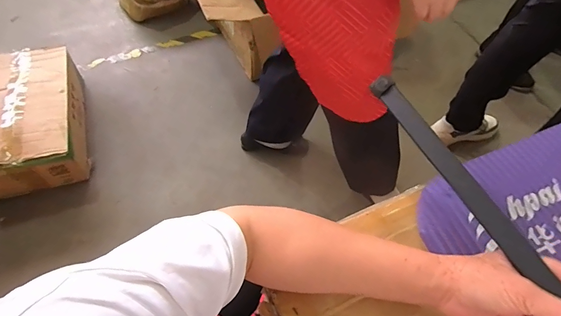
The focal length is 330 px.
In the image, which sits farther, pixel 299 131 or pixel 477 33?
pixel 477 33

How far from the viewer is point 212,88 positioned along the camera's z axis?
51.12 inches

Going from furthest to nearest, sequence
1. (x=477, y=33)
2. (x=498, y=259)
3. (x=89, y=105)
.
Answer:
(x=477, y=33) → (x=89, y=105) → (x=498, y=259)

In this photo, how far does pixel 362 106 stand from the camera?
2.226 ft

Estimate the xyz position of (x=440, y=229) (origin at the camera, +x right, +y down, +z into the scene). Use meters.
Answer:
(0.171, 0.077, 0.365)

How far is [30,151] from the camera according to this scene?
97.4 centimetres

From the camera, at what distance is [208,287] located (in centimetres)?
24.4

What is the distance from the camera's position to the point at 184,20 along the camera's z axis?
5.557 ft

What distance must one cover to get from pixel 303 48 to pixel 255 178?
631mm

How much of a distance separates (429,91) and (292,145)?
668 millimetres

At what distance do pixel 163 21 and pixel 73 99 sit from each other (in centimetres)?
72.2

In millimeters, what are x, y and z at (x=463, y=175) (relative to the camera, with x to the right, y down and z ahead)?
(169, 17, 317)

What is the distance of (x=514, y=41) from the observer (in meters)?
0.941

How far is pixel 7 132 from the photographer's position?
97.3 cm

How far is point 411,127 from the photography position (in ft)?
1.127

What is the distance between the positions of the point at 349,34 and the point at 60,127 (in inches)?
37.00

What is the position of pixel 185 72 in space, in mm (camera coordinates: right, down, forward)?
(-394, -353, 1377)

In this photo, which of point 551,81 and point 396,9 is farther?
point 551,81

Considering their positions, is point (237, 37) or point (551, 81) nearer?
point (237, 37)

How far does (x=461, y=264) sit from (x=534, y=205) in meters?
0.167

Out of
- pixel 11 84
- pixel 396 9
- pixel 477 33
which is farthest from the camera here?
pixel 477 33

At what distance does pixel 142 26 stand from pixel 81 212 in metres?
0.999

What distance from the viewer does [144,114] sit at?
4.306 feet
